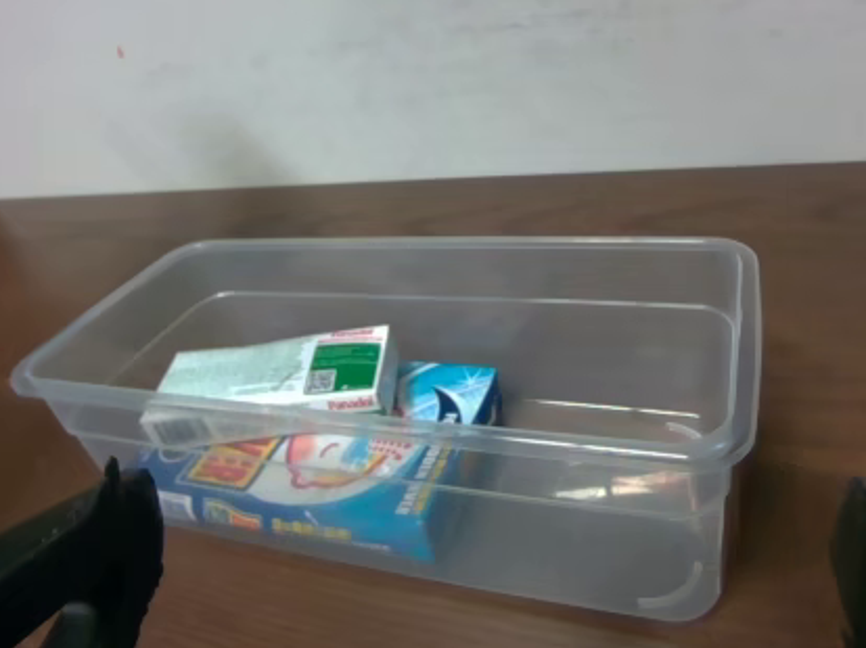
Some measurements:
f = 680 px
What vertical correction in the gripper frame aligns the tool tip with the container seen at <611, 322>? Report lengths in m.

0.09 down

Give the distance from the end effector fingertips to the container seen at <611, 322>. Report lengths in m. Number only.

0.25

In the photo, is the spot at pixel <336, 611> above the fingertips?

no

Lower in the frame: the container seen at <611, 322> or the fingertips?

the fingertips

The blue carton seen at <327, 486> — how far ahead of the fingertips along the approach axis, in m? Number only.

0.15

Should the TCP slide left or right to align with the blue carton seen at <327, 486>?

left

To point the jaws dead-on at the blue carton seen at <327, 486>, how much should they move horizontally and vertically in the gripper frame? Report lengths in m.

0.07 to the left / 0.12 down

